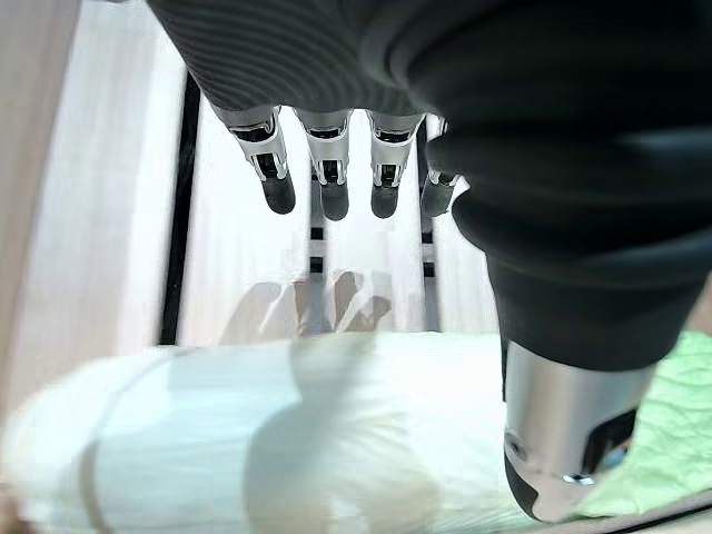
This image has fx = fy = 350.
**What distance is point <109, 477> from the camera at (cm)?**
approximately 12.8 cm

**Compute the norm of the vector from point <120, 354> to point <506, 251>. In cm, please.**
approximately 20.0 cm

**In this image, which is closer: point <100, 159> or point <506, 251>?**
point <506, 251>

**What's the z-distance of point <120, 354> from the camera (cm)?**
approximately 18.5 cm

